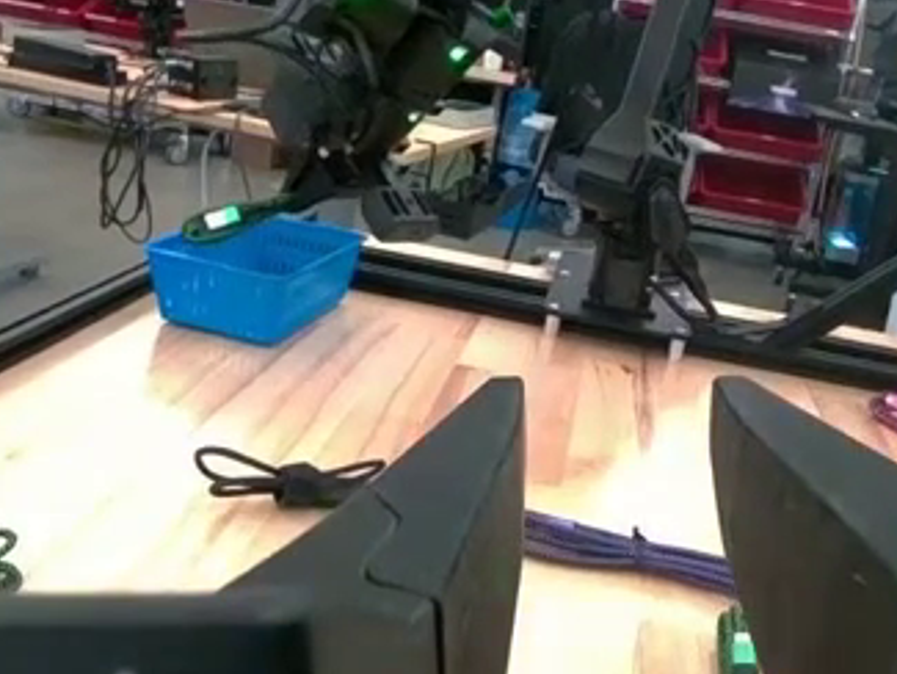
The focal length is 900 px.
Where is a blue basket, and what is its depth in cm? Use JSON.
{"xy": [249, 285], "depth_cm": 60.9}
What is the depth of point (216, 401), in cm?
54.4
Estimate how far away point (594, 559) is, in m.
0.44
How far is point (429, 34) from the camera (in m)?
0.57
